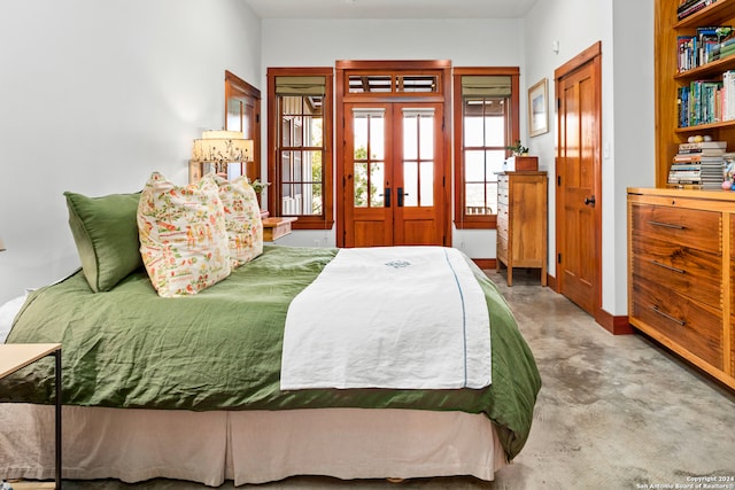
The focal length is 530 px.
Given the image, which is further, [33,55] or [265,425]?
[33,55]

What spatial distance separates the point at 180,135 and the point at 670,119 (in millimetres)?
3442

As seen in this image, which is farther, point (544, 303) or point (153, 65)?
point (544, 303)

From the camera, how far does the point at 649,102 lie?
368cm

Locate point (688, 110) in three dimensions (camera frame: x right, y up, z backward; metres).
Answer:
(2.11, 0.88, -3.51)

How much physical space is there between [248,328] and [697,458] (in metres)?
1.79

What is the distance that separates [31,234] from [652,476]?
8.86 ft

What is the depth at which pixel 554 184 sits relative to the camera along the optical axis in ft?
17.4

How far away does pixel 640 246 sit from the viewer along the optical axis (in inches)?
139

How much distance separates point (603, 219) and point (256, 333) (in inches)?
122

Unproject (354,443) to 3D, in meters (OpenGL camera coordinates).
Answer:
(-0.05, -0.68, -1.83)

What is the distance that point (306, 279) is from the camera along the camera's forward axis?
92.8 inches

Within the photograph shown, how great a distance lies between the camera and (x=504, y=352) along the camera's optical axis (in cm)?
176

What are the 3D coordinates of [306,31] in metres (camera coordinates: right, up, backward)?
(-0.73, 2.54, -6.33)

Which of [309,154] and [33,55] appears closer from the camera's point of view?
[33,55]

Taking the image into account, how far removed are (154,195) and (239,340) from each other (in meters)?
0.73

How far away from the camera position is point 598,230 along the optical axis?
4.04 m

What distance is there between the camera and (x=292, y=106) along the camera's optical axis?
6.47 meters

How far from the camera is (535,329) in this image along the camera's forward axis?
3.94 meters

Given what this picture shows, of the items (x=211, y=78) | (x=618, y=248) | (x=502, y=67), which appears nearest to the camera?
(x=618, y=248)

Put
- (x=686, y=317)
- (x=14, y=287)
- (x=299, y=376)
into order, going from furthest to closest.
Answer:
1. (x=686, y=317)
2. (x=14, y=287)
3. (x=299, y=376)

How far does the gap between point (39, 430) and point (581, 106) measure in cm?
433

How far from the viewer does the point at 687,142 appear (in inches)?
142
